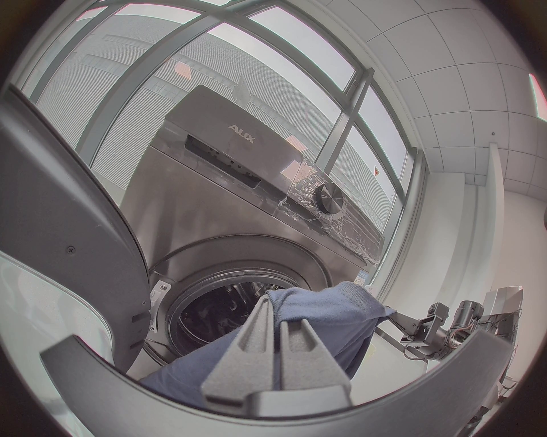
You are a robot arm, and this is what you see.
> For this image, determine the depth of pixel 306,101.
~101.8 centimetres.
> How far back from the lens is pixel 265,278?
~25.2 centimetres.
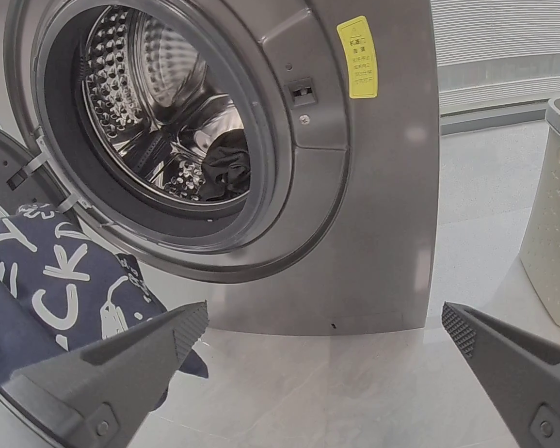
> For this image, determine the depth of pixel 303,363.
~48.3 centimetres.
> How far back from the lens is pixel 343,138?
~18.3 centimetres.
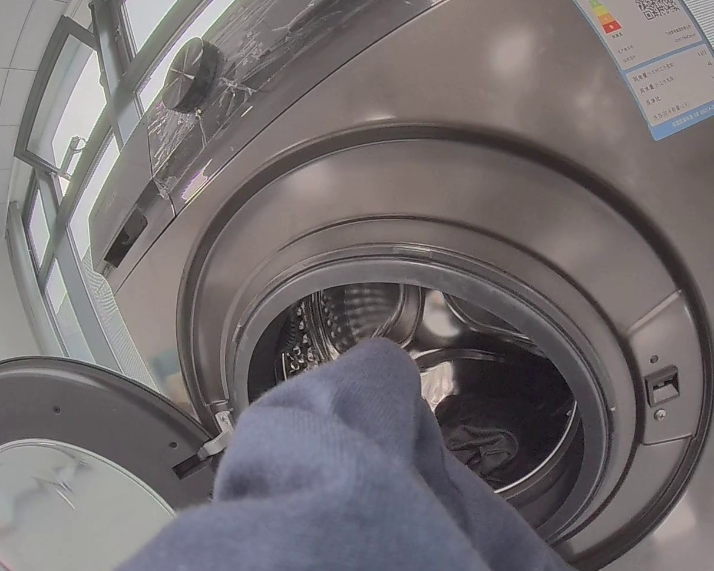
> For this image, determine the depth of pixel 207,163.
~21.1 centimetres.
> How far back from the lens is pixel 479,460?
~30.7 centimetres.
